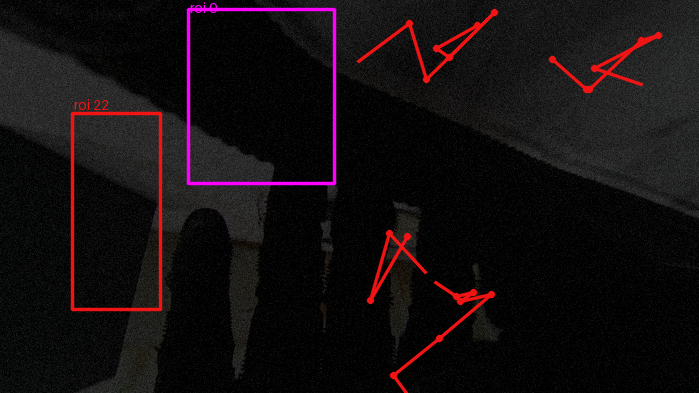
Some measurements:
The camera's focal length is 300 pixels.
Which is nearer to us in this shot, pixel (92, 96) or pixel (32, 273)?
pixel (92, 96)
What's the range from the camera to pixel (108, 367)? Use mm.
224
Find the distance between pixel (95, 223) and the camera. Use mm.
202
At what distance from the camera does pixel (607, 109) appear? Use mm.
97
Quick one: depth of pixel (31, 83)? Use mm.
105
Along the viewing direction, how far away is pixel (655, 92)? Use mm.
87
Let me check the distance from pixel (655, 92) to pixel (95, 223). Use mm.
290
